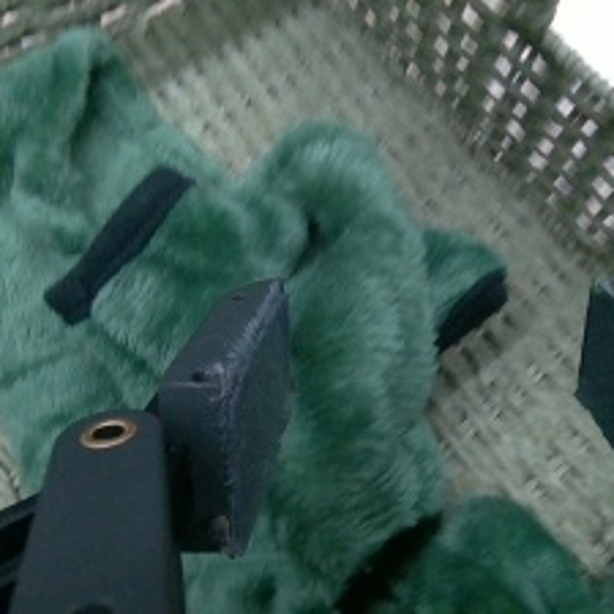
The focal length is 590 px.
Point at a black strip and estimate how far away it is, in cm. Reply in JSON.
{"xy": [129, 227], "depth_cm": 16.7}
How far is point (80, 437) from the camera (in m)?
0.07
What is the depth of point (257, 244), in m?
0.16
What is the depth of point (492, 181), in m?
0.22
